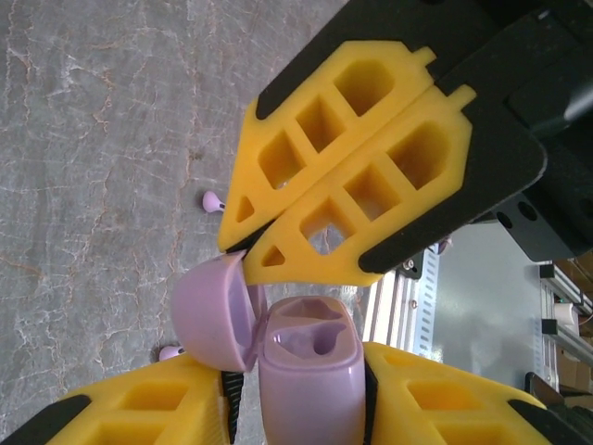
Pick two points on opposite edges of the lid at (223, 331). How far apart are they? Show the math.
Physical span ≈ 2.2 cm
Edges: (209, 260), (231, 371)
Span in pixels = √((231 - 209)² + (371 - 260)²) = 113 px
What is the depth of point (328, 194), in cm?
7.9
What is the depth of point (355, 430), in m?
0.066
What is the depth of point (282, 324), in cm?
7.9
